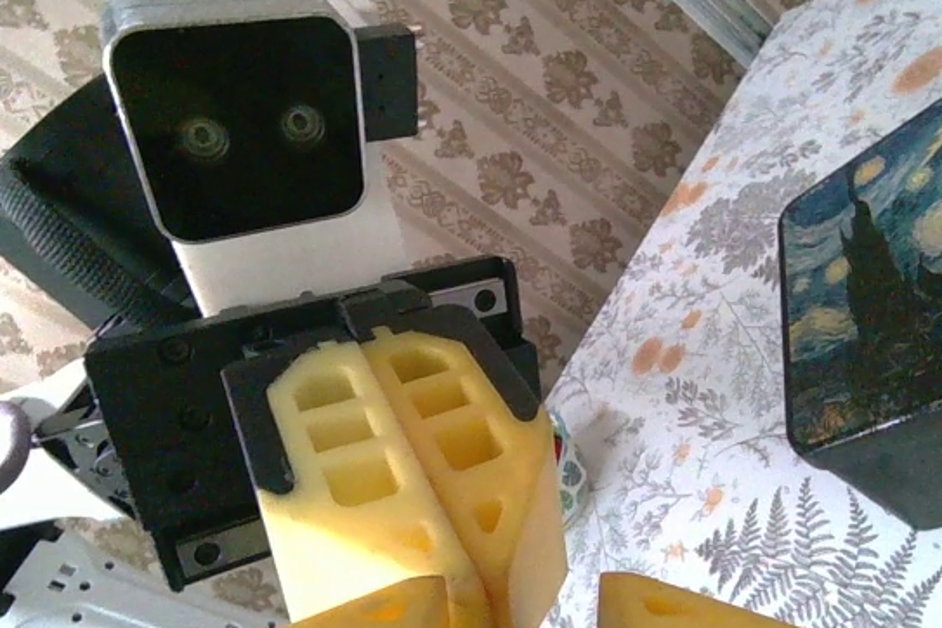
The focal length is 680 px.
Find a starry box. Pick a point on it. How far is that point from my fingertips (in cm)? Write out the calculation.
Where the fingertips would meet: pixel (523, 606), depth ≈ 9.3 cm
Starry box: pixel (923, 254), depth ≈ 29.3 cm
Ahead = object depth − fingertip depth = 29.3 − 9.3 = 20.0 cm
Right of the fingertips ≈ 17.7 cm
Down from the fingertips ≈ -7.7 cm
Total distance = √(ahead² + right² + down²) = √(20.0² + 17.7² + (-7.7)²) = 27.8 cm
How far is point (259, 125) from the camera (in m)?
0.127
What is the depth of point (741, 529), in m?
0.415
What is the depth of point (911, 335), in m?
0.277
